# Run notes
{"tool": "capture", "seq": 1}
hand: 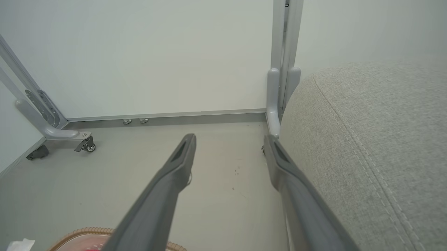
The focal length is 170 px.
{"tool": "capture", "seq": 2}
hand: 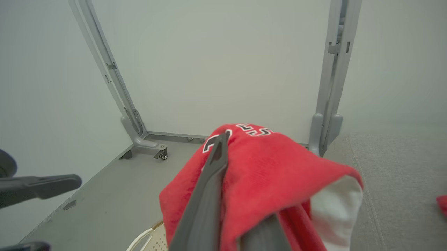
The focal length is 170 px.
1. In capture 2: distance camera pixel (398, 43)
49.1 cm
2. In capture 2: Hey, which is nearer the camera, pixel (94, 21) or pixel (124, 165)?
pixel (94, 21)
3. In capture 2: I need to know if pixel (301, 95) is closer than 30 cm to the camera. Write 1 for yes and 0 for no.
0
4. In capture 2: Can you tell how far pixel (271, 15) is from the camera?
56.5 cm
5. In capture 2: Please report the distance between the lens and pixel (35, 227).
57.2 cm
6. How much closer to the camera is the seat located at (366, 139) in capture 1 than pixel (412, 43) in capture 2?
30.9 cm
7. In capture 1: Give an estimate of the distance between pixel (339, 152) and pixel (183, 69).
54.1 cm
